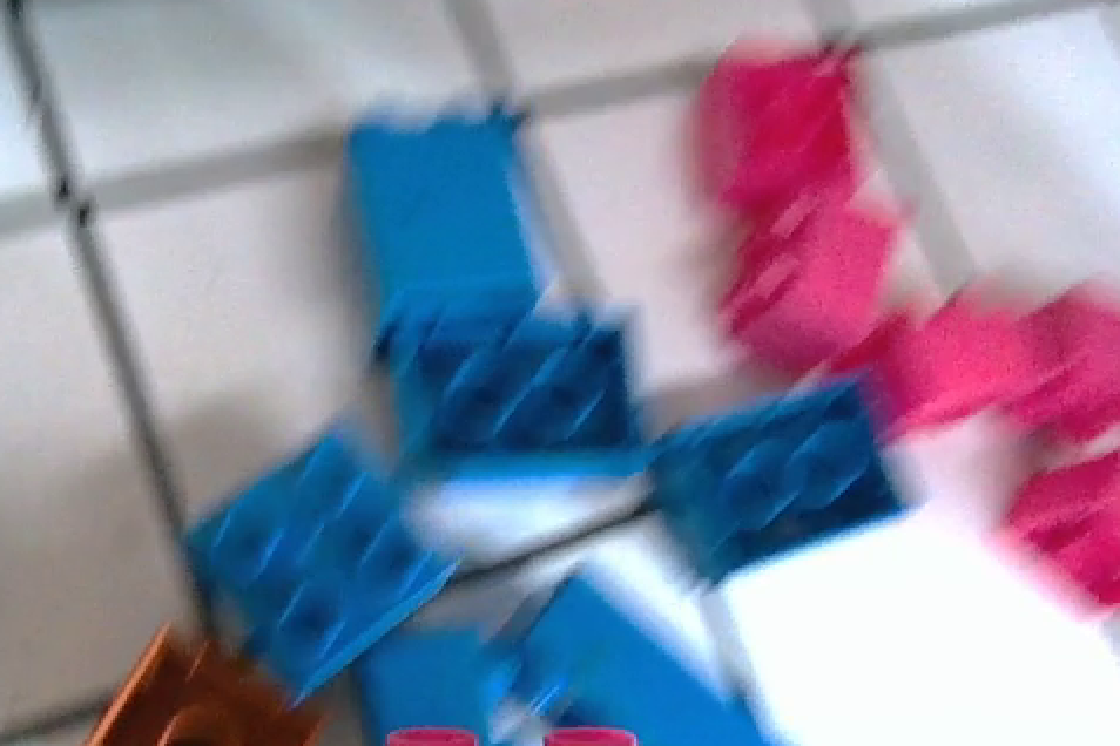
Am I right that the blue lego @ <313, 554> is wider than 6 cm? (Y/N) N
